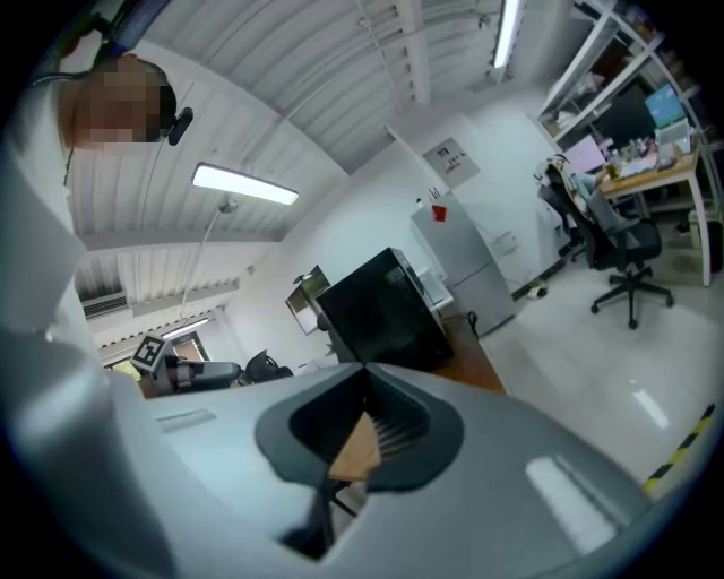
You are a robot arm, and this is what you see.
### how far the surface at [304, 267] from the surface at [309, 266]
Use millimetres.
That's roughly 100 millimetres.

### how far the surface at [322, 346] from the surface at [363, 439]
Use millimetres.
That's roughly 2597 millimetres.

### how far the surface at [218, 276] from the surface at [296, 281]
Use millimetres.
That's roughly 1987 millimetres.

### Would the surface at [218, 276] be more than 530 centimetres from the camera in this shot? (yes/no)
No.

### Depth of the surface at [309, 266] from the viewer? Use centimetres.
Estimated at 272.3 centimetres.

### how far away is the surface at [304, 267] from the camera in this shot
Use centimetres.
Looks like 275.9 centimetres.

